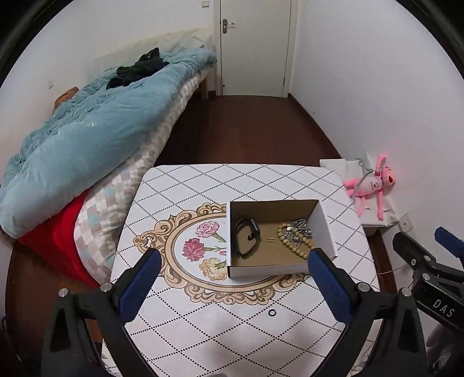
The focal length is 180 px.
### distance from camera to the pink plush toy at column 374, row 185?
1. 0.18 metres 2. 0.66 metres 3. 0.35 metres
2

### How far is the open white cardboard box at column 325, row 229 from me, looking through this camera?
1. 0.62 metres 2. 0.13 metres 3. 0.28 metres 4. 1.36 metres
3

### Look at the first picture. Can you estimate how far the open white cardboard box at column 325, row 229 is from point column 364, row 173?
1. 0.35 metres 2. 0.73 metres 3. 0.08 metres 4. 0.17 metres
2

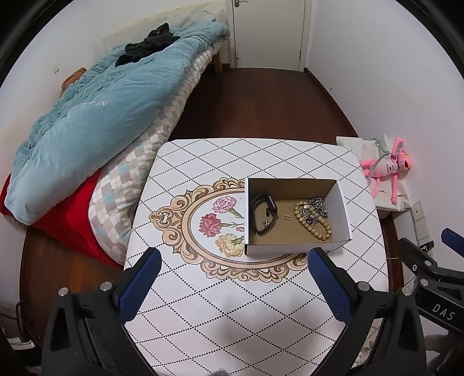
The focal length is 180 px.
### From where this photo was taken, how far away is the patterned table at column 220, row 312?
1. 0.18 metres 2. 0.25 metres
2

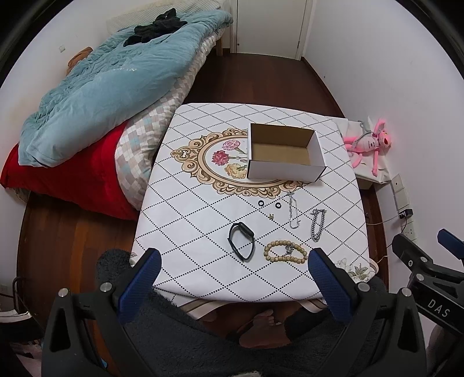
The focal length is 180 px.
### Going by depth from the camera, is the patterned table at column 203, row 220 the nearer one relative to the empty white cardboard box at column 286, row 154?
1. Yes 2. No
1

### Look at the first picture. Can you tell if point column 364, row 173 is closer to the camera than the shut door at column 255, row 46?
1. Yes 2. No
1

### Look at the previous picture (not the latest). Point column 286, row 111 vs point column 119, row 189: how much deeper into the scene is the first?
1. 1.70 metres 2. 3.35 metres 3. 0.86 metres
3

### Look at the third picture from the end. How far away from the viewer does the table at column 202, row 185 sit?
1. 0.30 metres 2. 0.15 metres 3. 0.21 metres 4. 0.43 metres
4

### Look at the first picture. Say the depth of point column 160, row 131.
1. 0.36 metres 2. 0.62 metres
2

